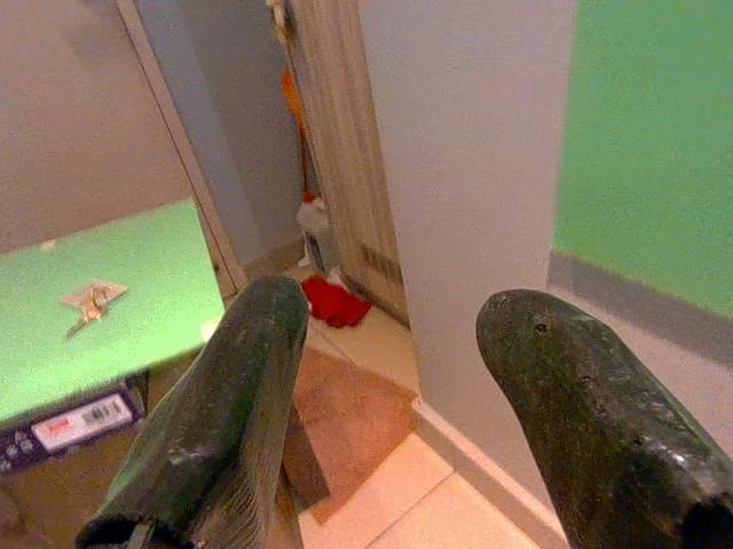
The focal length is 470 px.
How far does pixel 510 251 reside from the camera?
519 millimetres

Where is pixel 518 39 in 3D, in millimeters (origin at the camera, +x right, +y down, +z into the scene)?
(129, -196, 391)

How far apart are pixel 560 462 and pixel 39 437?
46.6cm

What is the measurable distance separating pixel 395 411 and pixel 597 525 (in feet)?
3.19

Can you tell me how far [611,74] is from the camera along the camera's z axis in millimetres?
330

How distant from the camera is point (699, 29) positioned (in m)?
0.27

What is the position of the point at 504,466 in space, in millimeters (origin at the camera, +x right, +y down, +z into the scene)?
(235, 329, 782)

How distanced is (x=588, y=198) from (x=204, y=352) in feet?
1.29

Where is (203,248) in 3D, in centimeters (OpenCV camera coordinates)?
(-22.1, -3.1, 63.4)

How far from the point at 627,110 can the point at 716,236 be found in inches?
4.20

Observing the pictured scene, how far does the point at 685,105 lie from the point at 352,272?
1.00m

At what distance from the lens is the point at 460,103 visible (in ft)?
1.59

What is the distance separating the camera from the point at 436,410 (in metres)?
0.89

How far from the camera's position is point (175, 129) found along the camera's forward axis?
3.913ft

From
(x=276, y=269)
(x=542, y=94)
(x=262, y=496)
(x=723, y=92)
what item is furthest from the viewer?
(x=276, y=269)

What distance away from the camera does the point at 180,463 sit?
0.182 feet

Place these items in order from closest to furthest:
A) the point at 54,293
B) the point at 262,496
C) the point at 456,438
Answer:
the point at 262,496 < the point at 54,293 < the point at 456,438

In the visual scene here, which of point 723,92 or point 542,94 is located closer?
point 723,92

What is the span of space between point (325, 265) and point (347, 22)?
683 millimetres

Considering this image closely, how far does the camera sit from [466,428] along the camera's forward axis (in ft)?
2.72

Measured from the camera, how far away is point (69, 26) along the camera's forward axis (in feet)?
3.33

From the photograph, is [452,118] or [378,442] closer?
[452,118]

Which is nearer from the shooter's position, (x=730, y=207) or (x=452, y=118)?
(x=730, y=207)
